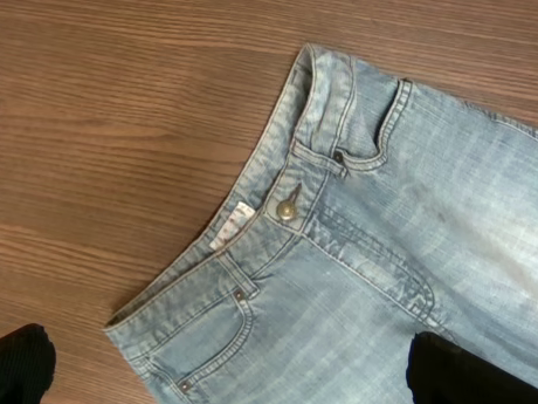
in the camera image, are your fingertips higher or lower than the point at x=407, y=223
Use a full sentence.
In the camera image, the fingertips appear lower than the point at x=407, y=223.

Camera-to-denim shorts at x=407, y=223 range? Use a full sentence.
From the lens, the denim shorts at x=407, y=223 are about 34.0 centimetres away.

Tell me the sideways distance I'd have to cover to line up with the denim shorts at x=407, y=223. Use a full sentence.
The lateral offset of the denim shorts at x=407, y=223 from the gripper fingertips is 15.9 centimetres right.

